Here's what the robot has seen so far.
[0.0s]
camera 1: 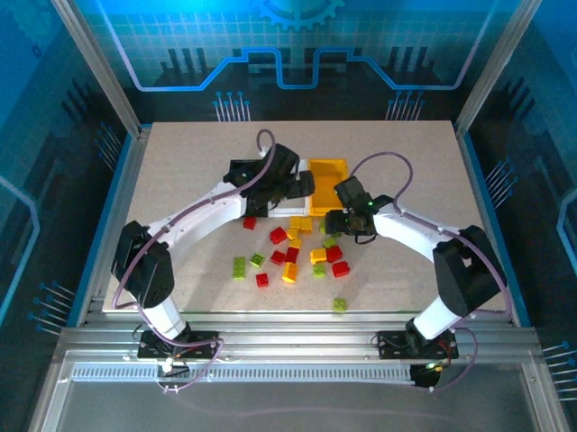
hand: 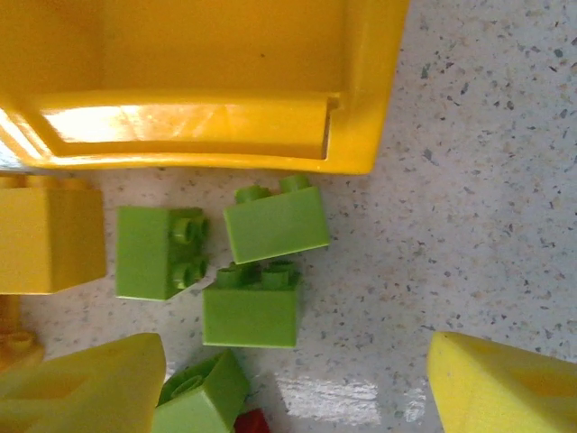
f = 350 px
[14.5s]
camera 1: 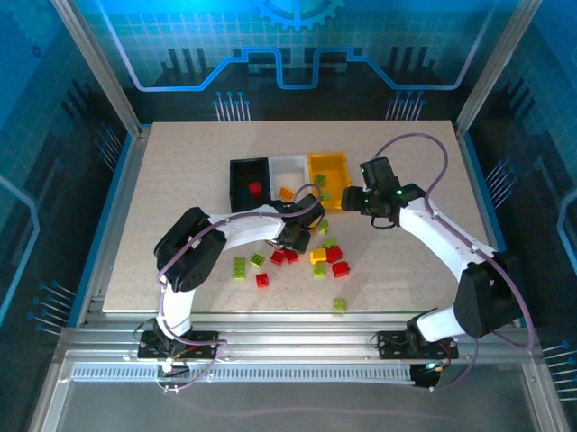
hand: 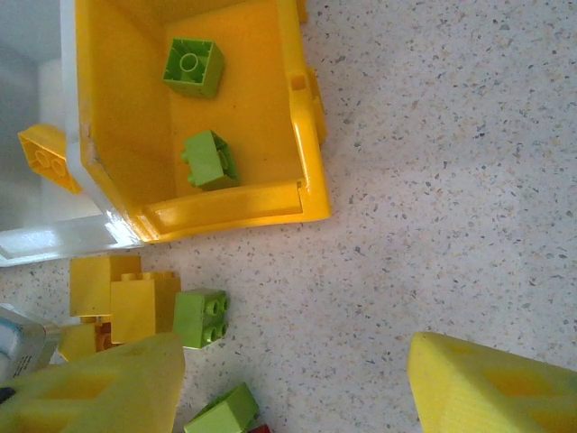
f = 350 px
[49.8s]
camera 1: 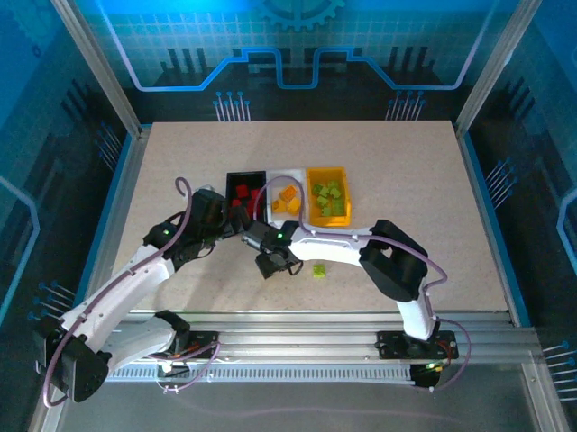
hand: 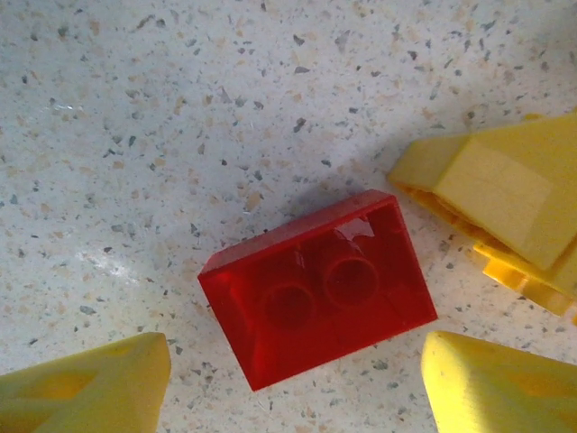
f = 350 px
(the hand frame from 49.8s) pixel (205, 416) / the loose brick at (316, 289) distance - 2.3 in.
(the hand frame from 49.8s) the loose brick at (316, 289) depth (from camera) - 3.6 in.
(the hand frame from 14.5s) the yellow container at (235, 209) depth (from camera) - 7.9 in.
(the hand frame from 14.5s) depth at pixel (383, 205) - 8.7 in.
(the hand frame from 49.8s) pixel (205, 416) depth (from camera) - 4.4 in.
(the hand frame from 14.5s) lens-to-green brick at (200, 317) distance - 8.2 in.
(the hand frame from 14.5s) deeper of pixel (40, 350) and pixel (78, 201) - Pixel (78, 201).
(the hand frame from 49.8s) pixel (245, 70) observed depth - 3.7 in.
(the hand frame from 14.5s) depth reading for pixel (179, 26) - 10.4 in.
